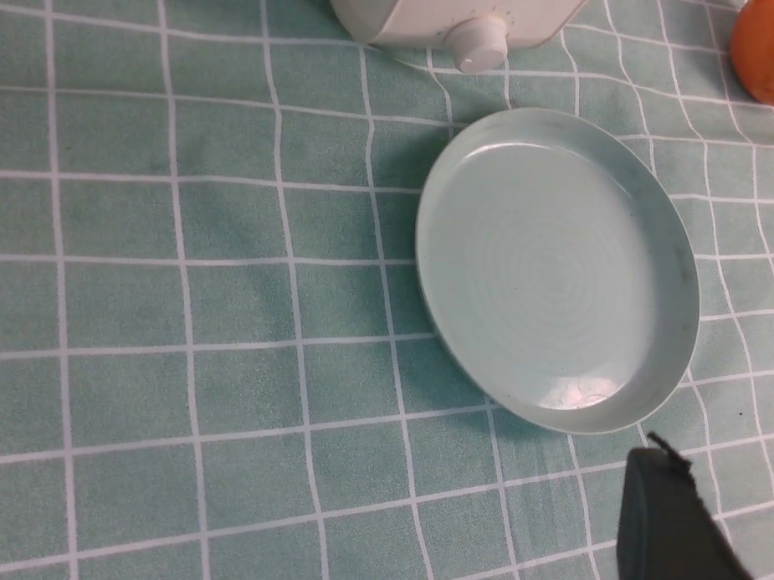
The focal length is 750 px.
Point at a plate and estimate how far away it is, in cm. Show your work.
Position in the image: (556, 264)
Opposite edges: (478, 121), (636, 422)
Size in the image = sqrt((636 - 478)^2 + (422 - 121)^2) = 340 px
Physical size ≈ 18.8 cm
Depth = focal length * physical size / size in the image = 750 * 18.8 / 340 = 41.5 cm
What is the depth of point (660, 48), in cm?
54.4
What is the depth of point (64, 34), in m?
0.330
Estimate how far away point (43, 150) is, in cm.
31.4
